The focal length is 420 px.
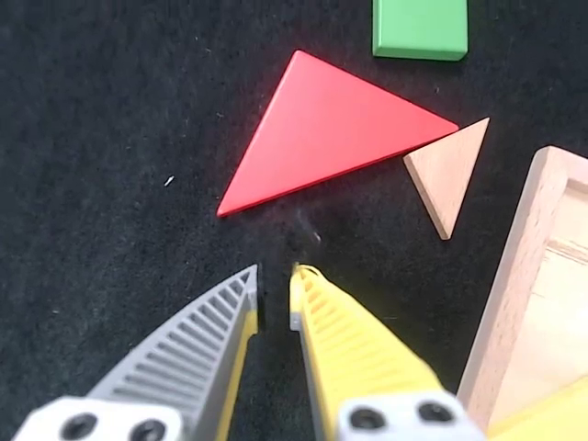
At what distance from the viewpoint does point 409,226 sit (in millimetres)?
156

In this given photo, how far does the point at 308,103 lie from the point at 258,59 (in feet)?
0.095

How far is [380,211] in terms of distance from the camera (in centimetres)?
15.6

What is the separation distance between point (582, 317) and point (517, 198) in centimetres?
5.0

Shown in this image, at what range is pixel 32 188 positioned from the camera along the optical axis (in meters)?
0.151

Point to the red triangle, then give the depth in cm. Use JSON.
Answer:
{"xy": [322, 133], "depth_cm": 14.8}

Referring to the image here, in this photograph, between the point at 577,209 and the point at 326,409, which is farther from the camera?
the point at 577,209

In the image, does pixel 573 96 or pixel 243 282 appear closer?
pixel 243 282

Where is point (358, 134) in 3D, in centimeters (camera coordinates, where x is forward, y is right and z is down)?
(14.9, 2.6, -2.9)

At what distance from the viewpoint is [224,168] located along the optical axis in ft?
0.506

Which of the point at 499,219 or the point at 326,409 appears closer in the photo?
the point at 326,409

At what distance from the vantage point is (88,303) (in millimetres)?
148

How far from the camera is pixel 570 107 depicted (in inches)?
6.45

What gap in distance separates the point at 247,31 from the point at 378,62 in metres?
0.051

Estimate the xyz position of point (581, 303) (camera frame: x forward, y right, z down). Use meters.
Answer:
(0.156, 0.111, 0.033)

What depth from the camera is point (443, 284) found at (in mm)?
155

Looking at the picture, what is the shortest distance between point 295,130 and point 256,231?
0.039 meters

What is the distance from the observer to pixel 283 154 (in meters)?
0.147
